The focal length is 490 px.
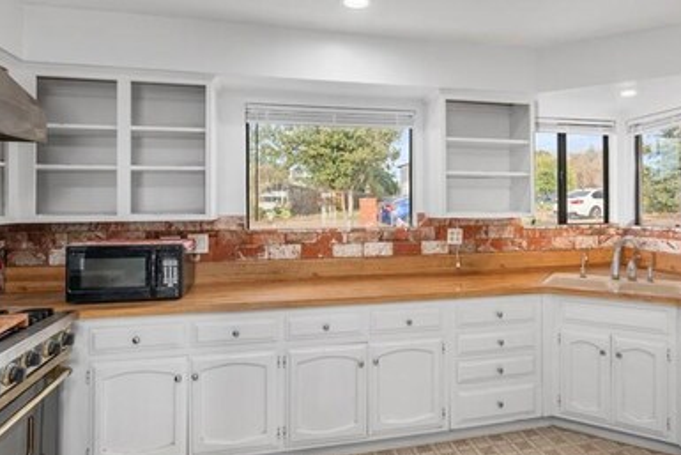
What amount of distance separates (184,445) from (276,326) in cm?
72

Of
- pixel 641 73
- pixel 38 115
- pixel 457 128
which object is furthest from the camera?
pixel 457 128

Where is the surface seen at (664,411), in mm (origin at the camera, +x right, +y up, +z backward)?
(1777, -1003, -2587)

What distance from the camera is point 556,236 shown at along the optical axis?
365 cm

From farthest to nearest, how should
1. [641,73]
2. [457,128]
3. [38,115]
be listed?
[457,128] → [641,73] → [38,115]

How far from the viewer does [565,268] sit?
360 cm

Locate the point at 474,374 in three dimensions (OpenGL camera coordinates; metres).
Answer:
(0.80, -0.86, -2.88)

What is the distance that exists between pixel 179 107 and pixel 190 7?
2.05 ft

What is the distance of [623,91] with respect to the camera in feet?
10.2

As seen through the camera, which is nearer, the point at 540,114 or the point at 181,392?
the point at 181,392

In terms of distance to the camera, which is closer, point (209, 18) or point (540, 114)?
point (209, 18)

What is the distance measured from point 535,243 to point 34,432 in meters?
3.17

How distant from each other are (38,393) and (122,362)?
1.44ft

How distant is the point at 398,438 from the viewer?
284 cm

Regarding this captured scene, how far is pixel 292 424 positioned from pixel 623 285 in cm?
217

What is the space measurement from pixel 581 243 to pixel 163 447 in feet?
10.2

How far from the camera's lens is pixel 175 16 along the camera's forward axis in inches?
111

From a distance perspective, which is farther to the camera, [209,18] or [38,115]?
[209,18]

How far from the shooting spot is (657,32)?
9.09 ft

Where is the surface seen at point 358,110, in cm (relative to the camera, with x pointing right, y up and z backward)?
(14, 82, -339)

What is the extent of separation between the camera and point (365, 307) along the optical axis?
2748 mm

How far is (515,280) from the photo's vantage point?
3.17m

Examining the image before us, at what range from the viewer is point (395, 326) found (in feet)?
9.12
